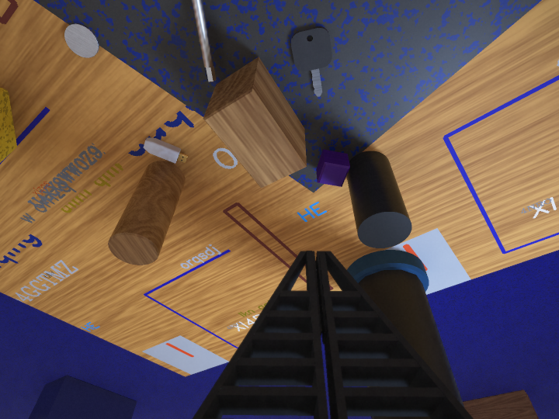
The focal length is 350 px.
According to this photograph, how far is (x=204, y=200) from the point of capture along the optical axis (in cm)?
33.5

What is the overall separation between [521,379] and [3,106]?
108.99 inches

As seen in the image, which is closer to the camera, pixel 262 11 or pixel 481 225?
pixel 262 11

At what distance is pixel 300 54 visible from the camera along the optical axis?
0.237 meters

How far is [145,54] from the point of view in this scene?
24.3cm

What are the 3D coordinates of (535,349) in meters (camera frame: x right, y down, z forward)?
(1.382, 0.757, 1.890)

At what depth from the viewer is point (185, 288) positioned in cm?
43.4

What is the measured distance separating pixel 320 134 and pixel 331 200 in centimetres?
7.3

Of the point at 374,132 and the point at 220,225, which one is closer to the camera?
the point at 374,132

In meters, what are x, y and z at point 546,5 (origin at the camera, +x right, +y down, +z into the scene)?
(0.167, -0.127, 0.218)

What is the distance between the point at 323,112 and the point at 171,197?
0.454 feet

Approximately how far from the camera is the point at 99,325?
1.648 feet

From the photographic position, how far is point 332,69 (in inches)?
9.73

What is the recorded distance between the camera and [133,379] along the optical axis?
230.7 cm

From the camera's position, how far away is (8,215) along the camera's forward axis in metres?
0.355

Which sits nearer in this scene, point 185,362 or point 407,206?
point 407,206

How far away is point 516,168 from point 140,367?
238.3 cm
